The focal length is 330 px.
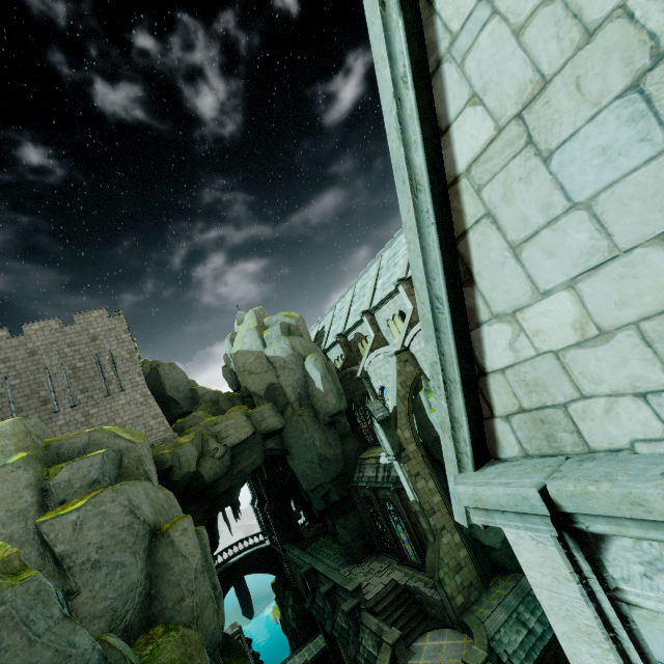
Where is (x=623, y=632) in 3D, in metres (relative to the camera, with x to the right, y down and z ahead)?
(1.67, 1.72, 1.90)

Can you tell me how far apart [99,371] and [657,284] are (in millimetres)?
31721

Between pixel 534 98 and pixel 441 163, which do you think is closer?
pixel 534 98

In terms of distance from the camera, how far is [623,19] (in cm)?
146

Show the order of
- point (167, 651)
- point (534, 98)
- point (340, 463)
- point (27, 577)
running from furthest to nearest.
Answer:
point (340, 463)
point (167, 651)
point (27, 577)
point (534, 98)

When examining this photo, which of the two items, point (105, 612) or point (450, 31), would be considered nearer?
point (450, 31)

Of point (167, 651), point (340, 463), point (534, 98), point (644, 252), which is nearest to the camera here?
point (644, 252)

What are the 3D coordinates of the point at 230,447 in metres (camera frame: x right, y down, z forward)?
(-7.93, 9.06, 26.02)

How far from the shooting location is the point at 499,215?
2137mm

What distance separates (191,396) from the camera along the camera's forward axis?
3731 centimetres

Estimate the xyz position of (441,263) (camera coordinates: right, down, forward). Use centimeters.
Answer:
(79, -50, 238)

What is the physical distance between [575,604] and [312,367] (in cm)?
2685

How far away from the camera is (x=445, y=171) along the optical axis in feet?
7.77

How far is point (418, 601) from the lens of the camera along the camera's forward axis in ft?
69.1

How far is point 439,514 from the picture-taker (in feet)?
65.9

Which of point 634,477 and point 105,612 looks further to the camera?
point 105,612

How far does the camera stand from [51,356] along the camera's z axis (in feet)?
82.9

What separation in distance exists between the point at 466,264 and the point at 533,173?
69 centimetres

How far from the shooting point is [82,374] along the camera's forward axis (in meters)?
25.6

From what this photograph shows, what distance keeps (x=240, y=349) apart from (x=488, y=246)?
1233 inches

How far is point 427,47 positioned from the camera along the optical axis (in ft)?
7.30

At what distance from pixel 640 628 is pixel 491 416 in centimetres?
135

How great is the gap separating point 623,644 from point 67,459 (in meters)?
20.0
